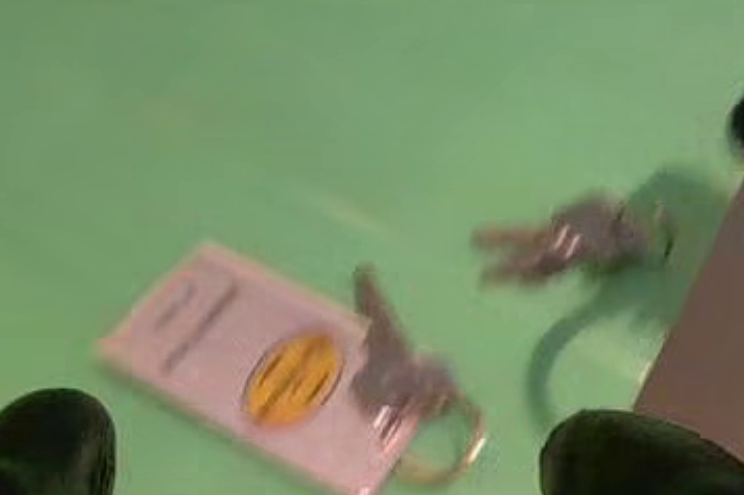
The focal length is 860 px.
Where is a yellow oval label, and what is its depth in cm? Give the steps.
Pixel: (295, 376)
Opposite edges: (267, 355), (319, 406)
Size in the image = sqrt((319 - 267)**2 + (406 - 355)**2) = 73 px
Actual size ~ 2.0 cm
Depth = focal length * actual size / size in the image = 860 * 2.0 / 73 = 23.6 cm
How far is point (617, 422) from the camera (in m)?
0.094
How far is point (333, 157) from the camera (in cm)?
27.4
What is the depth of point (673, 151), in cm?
29.2
